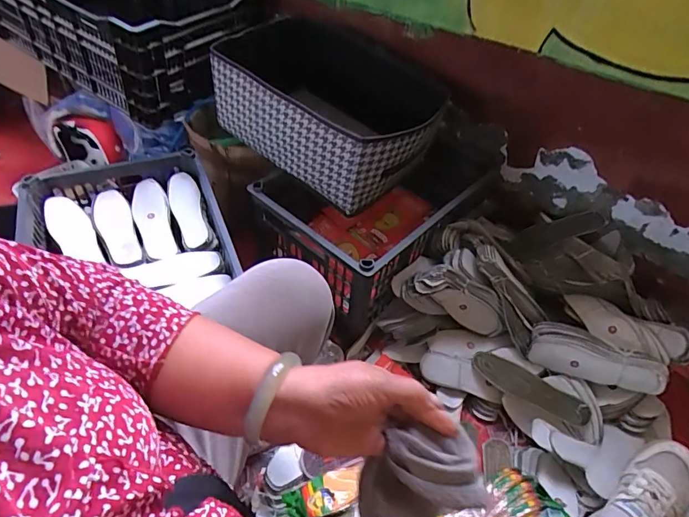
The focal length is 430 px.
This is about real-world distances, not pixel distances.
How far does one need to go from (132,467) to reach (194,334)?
12.1 cm

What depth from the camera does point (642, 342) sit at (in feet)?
2.833

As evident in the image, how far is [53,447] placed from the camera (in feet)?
0.649

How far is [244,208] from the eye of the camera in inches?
40.56

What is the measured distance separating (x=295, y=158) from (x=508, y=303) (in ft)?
1.786

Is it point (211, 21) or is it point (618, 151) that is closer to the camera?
point (618, 151)

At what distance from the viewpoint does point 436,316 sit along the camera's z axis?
3.148 feet

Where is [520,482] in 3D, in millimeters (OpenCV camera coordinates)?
(293, 375, 728)

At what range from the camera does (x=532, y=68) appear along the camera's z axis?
0.889m

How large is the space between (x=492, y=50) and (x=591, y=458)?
79.8 cm

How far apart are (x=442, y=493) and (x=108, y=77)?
1.128m

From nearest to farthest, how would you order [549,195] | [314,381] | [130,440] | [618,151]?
[130,440] < [314,381] < [618,151] < [549,195]

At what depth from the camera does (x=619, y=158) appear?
0.919 metres

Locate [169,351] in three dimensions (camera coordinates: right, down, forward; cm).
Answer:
(-13.6, 7.2, 33.6)

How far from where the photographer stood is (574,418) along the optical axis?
83.5 cm

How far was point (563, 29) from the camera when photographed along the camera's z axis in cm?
84.8

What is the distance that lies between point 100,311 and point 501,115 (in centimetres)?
92.8

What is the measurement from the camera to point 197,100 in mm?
1129

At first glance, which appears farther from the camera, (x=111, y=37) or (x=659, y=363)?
(x=111, y=37)

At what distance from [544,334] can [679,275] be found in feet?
1.330

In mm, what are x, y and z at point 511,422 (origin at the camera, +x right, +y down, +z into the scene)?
(330, 325, 863)

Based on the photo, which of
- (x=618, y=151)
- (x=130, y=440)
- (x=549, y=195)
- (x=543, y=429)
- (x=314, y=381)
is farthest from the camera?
(x=549, y=195)

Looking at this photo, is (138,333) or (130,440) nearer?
(130,440)
